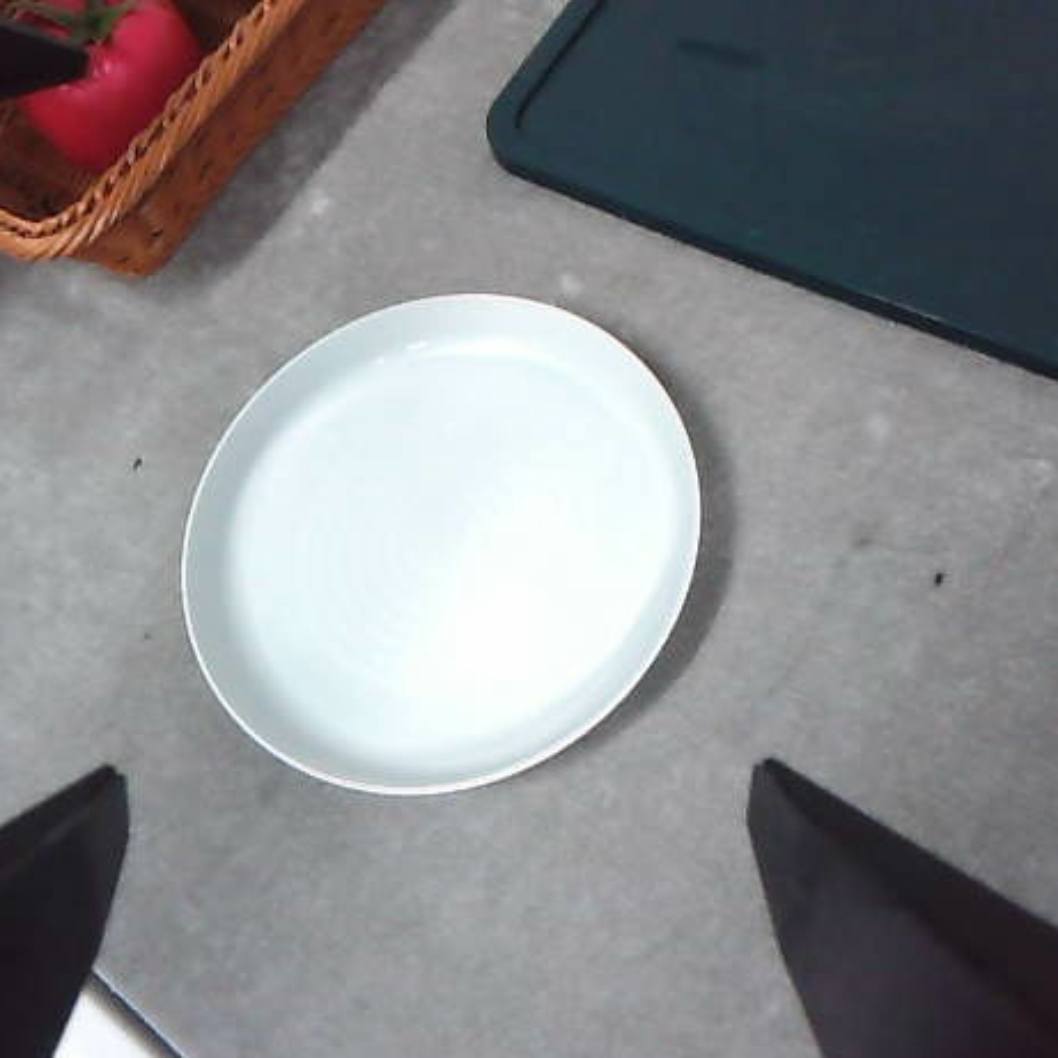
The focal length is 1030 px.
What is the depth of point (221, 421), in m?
0.42
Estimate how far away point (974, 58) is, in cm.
37.9
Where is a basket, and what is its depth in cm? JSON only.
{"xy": [141, 216], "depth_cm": 43.4}
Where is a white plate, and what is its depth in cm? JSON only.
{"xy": [444, 533], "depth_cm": 37.0}
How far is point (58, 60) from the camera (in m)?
0.41
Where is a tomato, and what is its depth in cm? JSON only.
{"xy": [141, 44], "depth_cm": 44.3}
